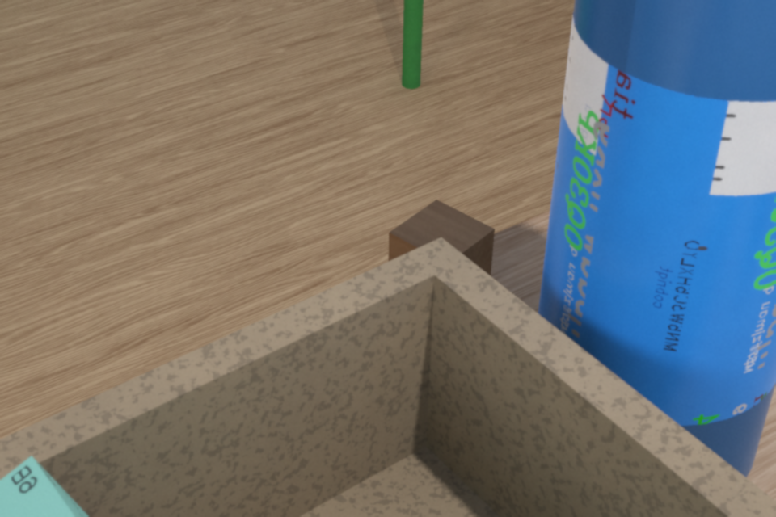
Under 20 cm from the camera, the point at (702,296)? nope
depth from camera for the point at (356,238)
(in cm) It's roughly 160.3 cm from the lens.
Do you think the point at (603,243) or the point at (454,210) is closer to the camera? The point at (603,243) is closer.
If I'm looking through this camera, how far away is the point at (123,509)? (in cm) About 33.9 cm from the camera.
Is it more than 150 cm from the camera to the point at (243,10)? yep
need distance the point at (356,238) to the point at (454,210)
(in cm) I get 113.0 cm.
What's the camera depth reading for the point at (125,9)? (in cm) Roughly 207.2 cm.
